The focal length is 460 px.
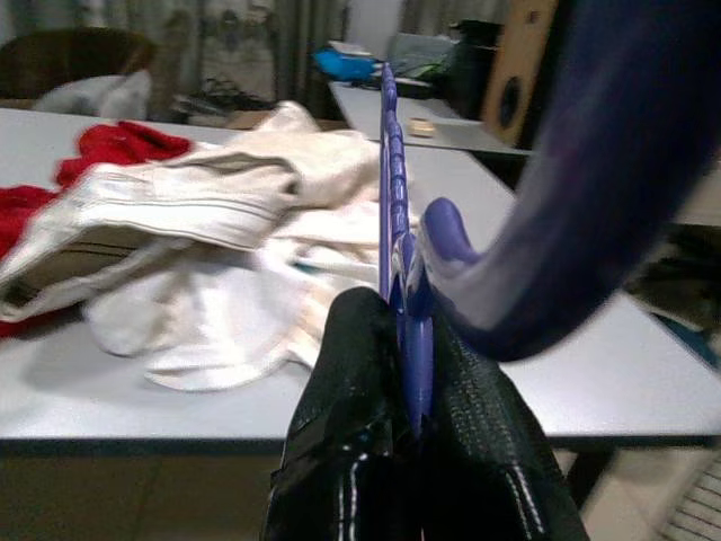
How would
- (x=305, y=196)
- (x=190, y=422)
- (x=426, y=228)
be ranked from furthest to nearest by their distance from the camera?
(x=305, y=196), (x=190, y=422), (x=426, y=228)

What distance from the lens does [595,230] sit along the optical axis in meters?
0.050

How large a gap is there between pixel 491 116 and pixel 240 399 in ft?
3.225

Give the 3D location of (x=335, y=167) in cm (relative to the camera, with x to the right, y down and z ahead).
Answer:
(-2.4, -10.0, 46.3)

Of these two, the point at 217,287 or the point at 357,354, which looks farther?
the point at 217,287

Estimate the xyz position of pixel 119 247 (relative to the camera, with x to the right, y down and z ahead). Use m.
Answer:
(-0.161, -0.012, 0.308)

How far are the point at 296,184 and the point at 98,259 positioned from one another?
0.169 meters

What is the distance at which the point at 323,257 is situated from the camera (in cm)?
38.3

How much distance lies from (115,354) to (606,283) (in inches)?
13.12

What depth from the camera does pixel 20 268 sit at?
27.8 cm

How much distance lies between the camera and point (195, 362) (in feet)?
0.990

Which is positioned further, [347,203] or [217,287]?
[347,203]

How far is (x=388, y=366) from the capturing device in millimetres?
67

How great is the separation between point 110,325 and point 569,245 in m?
0.323

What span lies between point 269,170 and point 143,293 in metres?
0.149

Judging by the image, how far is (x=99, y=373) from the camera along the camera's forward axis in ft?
0.985

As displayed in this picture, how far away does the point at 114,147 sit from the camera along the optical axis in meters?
0.455

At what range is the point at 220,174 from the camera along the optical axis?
401mm

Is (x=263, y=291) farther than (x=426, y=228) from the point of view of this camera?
Yes

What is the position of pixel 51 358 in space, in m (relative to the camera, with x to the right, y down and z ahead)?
(-0.207, 0.063, 0.307)

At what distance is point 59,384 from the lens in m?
0.290

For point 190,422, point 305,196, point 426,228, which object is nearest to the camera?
point 426,228

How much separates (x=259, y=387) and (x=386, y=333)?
25.1 cm
